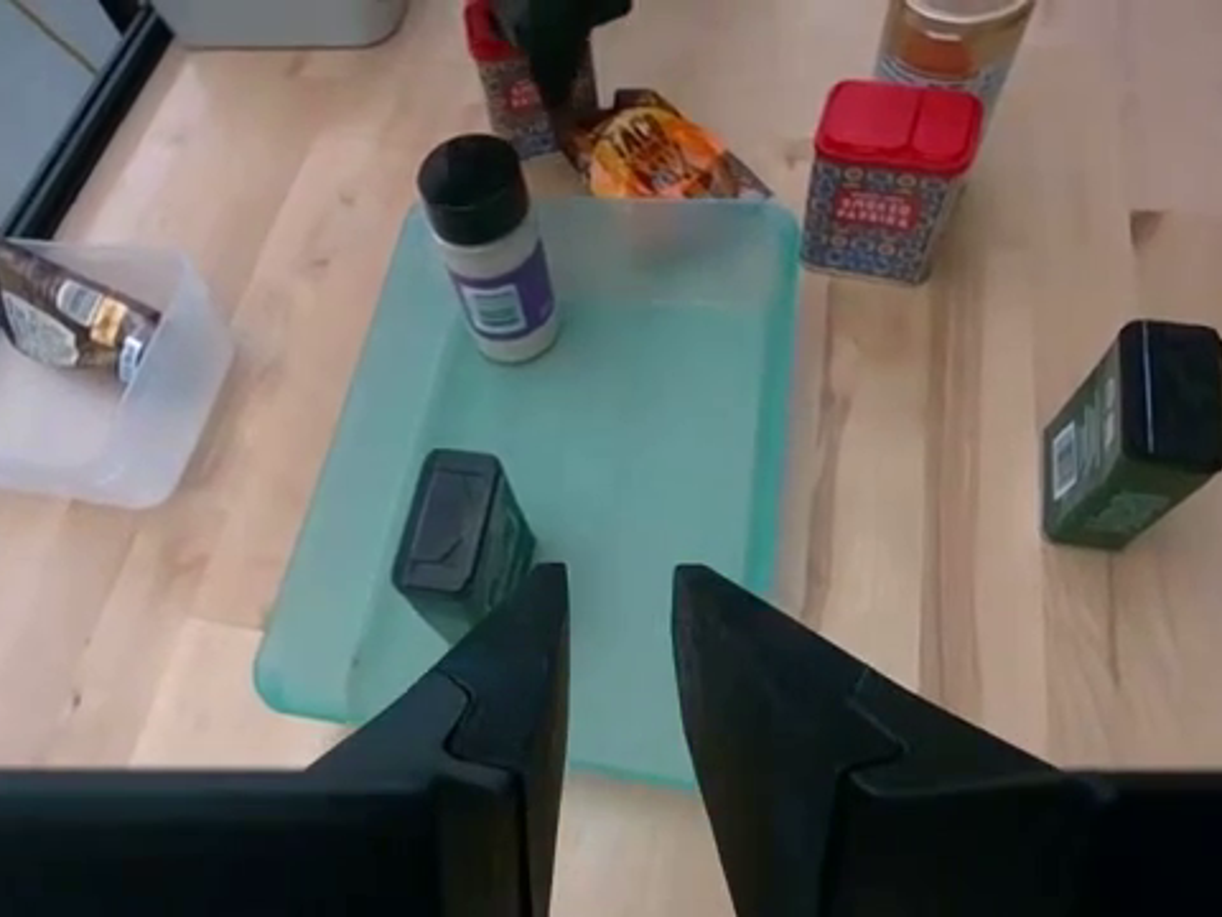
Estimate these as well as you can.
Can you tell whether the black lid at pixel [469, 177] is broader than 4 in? Nope.
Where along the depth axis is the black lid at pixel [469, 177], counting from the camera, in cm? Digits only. 33.9
